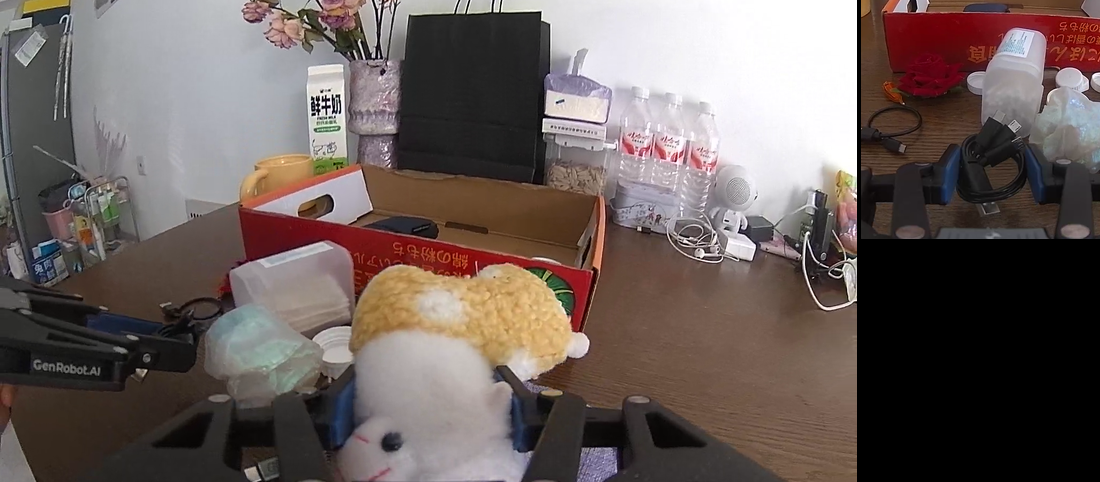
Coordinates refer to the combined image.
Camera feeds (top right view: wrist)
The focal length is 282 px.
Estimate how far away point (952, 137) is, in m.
0.225
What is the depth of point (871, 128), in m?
0.210
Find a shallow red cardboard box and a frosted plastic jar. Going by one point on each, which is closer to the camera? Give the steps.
Shallow red cardboard box: pixel (945, 36), depth ≈ 27.4 cm
Frosted plastic jar: pixel (1014, 75), depth ≈ 19.7 cm
Depths: 19.7 < 27.4
Closer to the camera: frosted plastic jar
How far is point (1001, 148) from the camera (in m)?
0.147
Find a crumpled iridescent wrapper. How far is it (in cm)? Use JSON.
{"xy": [1077, 131], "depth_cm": 16.1}
